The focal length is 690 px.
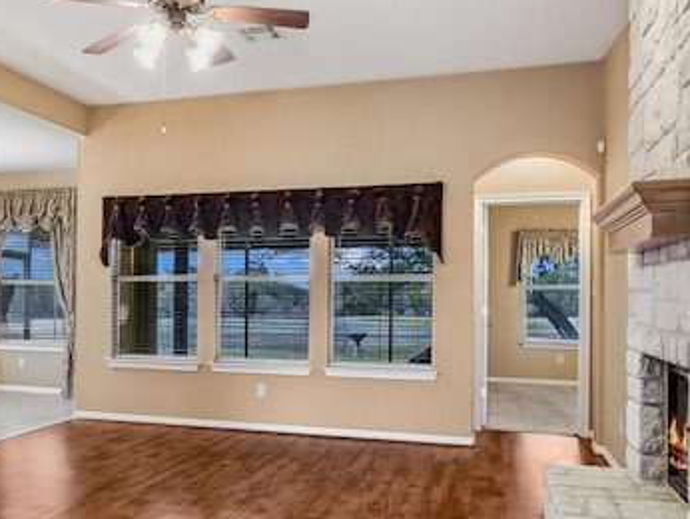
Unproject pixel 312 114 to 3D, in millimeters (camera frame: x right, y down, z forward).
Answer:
(-324, -1289, 6371)

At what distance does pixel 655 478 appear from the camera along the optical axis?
3586 mm

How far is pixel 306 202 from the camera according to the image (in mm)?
6181

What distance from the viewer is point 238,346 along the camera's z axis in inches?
255

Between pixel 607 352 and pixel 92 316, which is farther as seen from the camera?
pixel 92 316

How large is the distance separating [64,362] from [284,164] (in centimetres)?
412

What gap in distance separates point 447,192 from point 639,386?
8.90 feet

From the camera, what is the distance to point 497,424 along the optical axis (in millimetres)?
7126

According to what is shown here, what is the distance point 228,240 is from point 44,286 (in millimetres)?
3560

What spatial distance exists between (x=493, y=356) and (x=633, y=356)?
6689 mm

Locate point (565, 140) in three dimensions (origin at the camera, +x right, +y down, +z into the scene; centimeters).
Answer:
(173, -93, 597)

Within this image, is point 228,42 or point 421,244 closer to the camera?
point 228,42

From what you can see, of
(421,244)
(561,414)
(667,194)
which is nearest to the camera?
(667,194)

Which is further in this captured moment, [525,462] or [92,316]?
[92,316]

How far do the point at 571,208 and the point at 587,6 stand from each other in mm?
5741

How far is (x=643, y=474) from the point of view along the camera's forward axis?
362cm

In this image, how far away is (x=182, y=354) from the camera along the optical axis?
6590mm

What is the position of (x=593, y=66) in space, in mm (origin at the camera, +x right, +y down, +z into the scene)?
(1917, -1499, 5958)

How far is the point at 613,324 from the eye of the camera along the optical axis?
536 cm

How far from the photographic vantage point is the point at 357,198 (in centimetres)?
608

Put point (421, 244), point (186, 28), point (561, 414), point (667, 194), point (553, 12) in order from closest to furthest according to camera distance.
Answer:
point (667, 194) → point (186, 28) → point (553, 12) → point (421, 244) → point (561, 414)

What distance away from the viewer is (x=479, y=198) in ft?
22.8

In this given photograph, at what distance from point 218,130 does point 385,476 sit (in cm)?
356
